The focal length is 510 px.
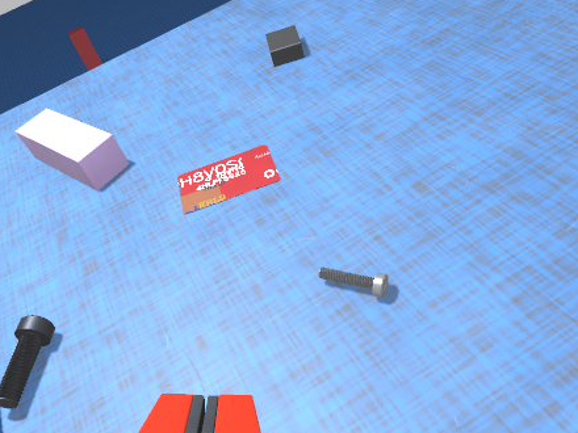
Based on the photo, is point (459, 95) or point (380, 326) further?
point (459, 95)

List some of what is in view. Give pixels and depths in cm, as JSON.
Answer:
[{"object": "card", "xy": [226, 179], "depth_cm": 43.9}, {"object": "block", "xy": [74, 148], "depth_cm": 46.1}, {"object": "bolt", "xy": [357, 280], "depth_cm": 32.4}]

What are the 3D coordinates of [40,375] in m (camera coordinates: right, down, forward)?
(-0.172, 0.110, 0.338)

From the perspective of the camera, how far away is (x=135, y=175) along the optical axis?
47.5 centimetres

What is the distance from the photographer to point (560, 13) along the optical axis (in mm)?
496

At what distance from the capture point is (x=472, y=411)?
0.265 meters

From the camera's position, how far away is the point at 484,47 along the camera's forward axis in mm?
486

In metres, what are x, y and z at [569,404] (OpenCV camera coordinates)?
(0.137, 0.093, 0.258)

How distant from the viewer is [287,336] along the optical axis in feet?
1.045

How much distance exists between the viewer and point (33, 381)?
336 mm

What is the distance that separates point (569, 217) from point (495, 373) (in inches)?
4.81

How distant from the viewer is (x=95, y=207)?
1.490 ft

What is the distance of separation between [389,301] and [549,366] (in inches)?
3.59

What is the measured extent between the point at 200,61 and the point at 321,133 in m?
0.229

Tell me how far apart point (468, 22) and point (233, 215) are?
314 millimetres

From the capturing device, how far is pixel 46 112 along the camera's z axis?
0.525 m
